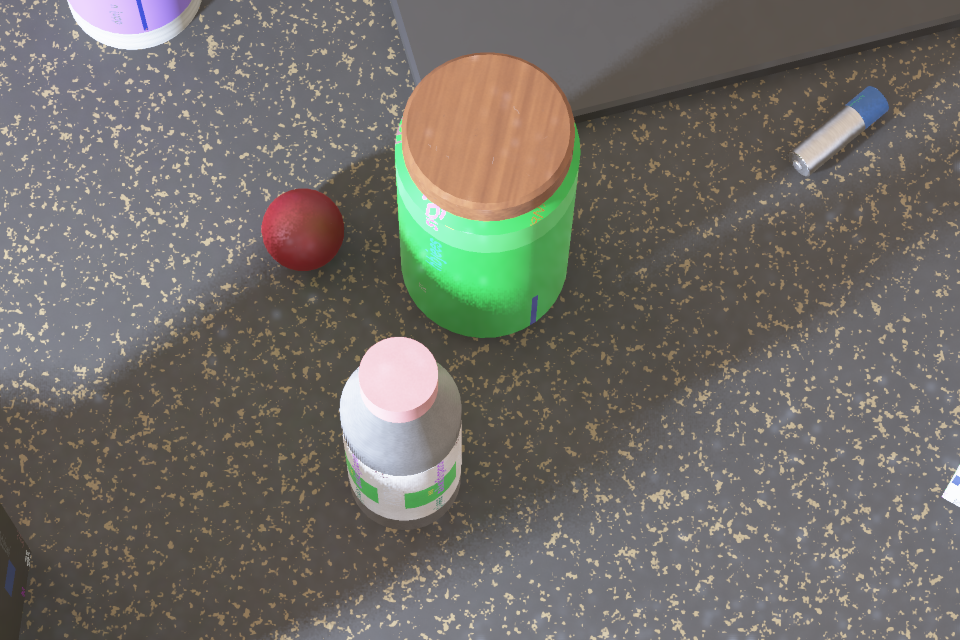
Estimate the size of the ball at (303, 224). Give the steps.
Actual size ≈ 3.5 cm
Endpoints: (303, 188), (303, 270)
Apparent size = 270 - 188 = 82 px
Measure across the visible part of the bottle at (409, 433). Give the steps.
Actual size ≈ 4.7 cm
Endpoints: (342, 433), (461, 433)
Apparent size = 461 - 342 = 119 px
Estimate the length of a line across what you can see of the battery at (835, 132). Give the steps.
Actual size ≈ 5.3 cm
Endpoints: (794, 167), (882, 94)
Apparent size = √((882 - 794)² + (167 - 94)²) = 114 px
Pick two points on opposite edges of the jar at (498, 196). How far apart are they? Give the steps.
Actual size ≈ 7.1 cm
Endpoints: (397, 184), (573, 205)
Apparent size = √((573 - 397)² + (205 - 184)²) = 177 px
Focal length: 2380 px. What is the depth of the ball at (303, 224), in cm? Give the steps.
Depth = focal length × actual size / apparent size = 2380 × 3.5 / 82 = 101.6 cm
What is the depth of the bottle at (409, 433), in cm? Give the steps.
Depth = focal length × actual size / apparent size = 2380 × 4.7 / 119 = 94.0 cm
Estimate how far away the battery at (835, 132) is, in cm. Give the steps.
Depth = focal length × actual size / apparent size = 2380 × 5.3 / 114 = 110.6 cm
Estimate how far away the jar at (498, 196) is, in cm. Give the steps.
Depth = focal length × actual size / apparent size = 2380 × 7.1 / 177 = 95.5 cm
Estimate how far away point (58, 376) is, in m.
1.036
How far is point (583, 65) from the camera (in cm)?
107.8
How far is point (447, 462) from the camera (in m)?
0.952
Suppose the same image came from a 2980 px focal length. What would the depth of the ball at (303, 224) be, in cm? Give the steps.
Depth = focal length × actual size / apparent size = 2980 × 3.5 / 82 = 127.2 cm
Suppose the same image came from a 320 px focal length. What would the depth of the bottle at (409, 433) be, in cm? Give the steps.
Depth = focal length × actual size / apparent size = 320 × 4.7 / 119 = 12.6 cm
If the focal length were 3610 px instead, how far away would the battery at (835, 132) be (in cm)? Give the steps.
Depth = focal length × actual size / apparent size = 3610 × 5.3 / 114 = 167.8 cm
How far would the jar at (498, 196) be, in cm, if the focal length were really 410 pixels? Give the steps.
Depth = focal length × actual size / apparent size = 410 × 7.1 / 177 = 16.4 cm
